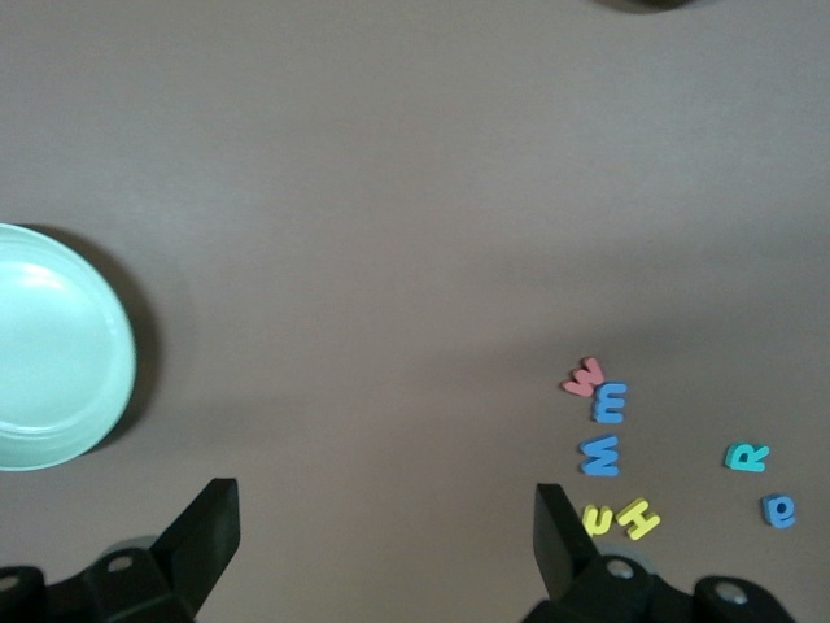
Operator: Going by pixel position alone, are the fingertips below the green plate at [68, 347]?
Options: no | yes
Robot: yes
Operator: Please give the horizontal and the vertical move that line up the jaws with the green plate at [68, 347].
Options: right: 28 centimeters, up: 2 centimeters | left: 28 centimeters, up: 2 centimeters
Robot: left: 28 centimeters, up: 2 centimeters
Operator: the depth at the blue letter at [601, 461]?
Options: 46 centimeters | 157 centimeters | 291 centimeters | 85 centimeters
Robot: 46 centimeters
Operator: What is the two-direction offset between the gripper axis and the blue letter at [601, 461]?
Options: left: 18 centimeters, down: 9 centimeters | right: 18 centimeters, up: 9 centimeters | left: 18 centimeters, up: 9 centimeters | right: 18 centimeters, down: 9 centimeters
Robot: right: 18 centimeters, down: 9 centimeters
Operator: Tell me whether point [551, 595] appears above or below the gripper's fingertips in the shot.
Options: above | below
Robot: below
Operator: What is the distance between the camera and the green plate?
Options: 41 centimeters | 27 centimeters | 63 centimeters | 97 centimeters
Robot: 41 centimeters
